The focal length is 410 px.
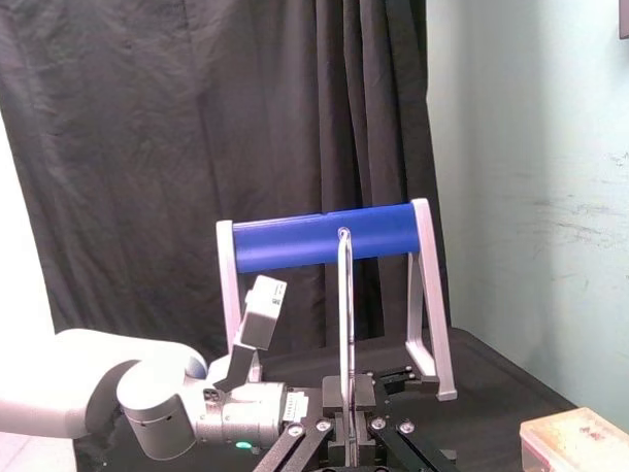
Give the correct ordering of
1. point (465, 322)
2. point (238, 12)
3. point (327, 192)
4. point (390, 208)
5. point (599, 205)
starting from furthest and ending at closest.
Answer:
point (465, 322) → point (238, 12) → point (327, 192) → point (599, 205) → point (390, 208)

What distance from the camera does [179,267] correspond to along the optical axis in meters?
1.34

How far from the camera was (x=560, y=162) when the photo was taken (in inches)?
32.50

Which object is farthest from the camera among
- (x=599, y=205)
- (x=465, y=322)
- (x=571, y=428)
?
(x=465, y=322)

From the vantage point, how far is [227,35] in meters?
1.19

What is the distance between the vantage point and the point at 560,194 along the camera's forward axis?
0.84 metres

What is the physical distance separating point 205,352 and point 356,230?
1008 mm

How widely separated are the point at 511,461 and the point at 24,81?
1642 millimetres

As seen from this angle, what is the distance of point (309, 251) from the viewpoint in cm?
55.6

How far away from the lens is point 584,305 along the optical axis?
0.82 metres

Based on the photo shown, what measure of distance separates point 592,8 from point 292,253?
0.69 metres

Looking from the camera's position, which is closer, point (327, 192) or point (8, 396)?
point (8, 396)

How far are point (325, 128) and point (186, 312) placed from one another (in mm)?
771

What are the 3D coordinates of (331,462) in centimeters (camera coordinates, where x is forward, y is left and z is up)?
(13.8, -0.6, -7.8)

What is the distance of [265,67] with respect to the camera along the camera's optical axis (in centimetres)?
118.8

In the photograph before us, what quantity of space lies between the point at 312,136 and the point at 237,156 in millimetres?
257

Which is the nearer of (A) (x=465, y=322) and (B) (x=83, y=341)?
(B) (x=83, y=341)

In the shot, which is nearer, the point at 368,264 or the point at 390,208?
the point at 390,208

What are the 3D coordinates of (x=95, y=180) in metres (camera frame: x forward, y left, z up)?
(1.343, 0.720, 0.181)

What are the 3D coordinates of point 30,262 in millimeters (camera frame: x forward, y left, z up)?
(1399, 975, -91)

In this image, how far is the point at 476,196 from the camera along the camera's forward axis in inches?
45.27

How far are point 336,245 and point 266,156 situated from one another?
74.1 cm

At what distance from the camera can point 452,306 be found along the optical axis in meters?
1.40
